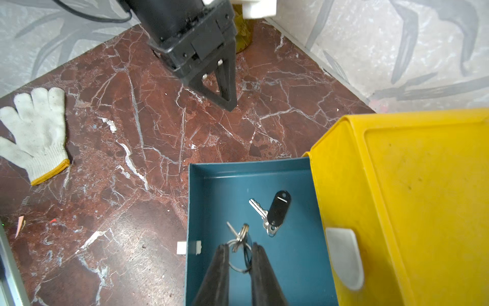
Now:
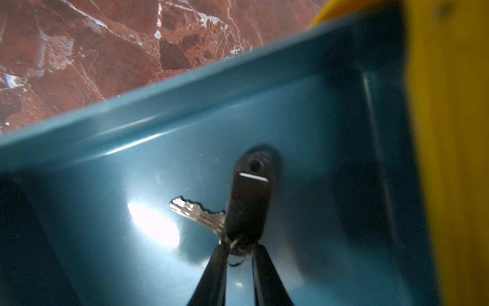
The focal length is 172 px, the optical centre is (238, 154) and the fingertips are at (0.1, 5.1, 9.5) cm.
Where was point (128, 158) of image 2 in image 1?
[237, 180]
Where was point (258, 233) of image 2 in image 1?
[280, 222]
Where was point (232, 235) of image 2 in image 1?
[270, 221]
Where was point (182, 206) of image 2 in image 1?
[253, 202]
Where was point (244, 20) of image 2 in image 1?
[289, 143]
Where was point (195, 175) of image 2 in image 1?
[259, 192]
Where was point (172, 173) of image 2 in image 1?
[251, 190]
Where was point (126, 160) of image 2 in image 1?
[236, 180]
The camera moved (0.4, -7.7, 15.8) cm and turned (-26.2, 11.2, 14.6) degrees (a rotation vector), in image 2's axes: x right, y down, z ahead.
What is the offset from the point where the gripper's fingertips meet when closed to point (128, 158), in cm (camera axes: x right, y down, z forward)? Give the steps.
Same point in image 1: (237, 180)
Lens distortion: small
With the camera's turn undone = (237, 180) rotated by (26.2, -11.2, -14.6) degrees = (198, 104)
Parallax in x = 198 − 128 = 70 px
Pixels from centre = 198 − 238 = -40 px
Depth = (focal length × move right − pixels from centre × move ahead) / parallax = (172 × 0.4 − (-40) × 15.8) / 70 = (68.8 − (-632)) / 70 = 700.8 / 70 = 10.0 cm
Right of the camera = (x − centre x) × depth / focal length = (128 − 238) × 10.0 / 172 = -6.4 cm
Down from the camera = (y − centre y) × depth / focal length = (158 − 154) × 10.0 / 172 = 0.2 cm
From the fingertips = (right, down, depth) − fingertips = (-6.4, 0.2, 10.0) − (0.1, 5.1, 9.5) = (-6.5, -4.9, 0.5) cm
Is that point where the fingertips would close? no
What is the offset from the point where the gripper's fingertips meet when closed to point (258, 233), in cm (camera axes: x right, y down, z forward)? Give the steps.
Same point in image 1: (280, 222)
Lens distortion: small
With the camera's turn undone = (280, 222) rotated by (26.2, -11.2, -14.6) degrees = (249, 132)
Parallax in y = 132 − 233 = -101 px
Pixels from centre = 132 − 154 = -22 px
Depth = (focal length × move down − pixels from centre × move ahead) / parallax = (172 × (-7.7) − (-22) × 15.8) / (-101) = (-1324.4 − (-347.6)) / (-101) = -976.8 / (-101) = 9.7 cm
Right of the camera ≈ 1.1 cm
Down from the camera ≈ 4.2 cm
From the fingertips = (right, down, depth) − fingertips = (1.1, 4.2, 9.7) − (0.1, 5.1, 9.5) = (1.0, -0.9, 0.2) cm
Is that point where the fingertips would close? maybe
